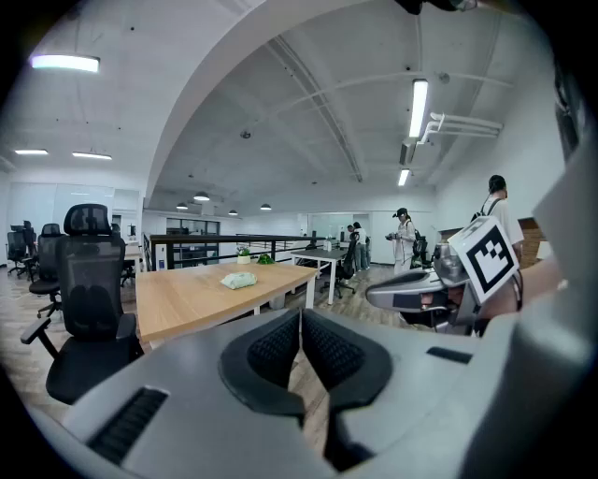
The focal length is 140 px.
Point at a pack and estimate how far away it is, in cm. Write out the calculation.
Pixel: (239, 279)
Edges: (220, 281), (256, 281)
Span in the image = 256 - 220 = 36 px
True span ≈ 19.9 cm
Depth = focal length · true span / span in the image = 140 · 19.9 / 36 = 77.4 cm
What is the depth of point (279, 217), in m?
6.040
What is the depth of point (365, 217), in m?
5.459
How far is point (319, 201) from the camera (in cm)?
580.1
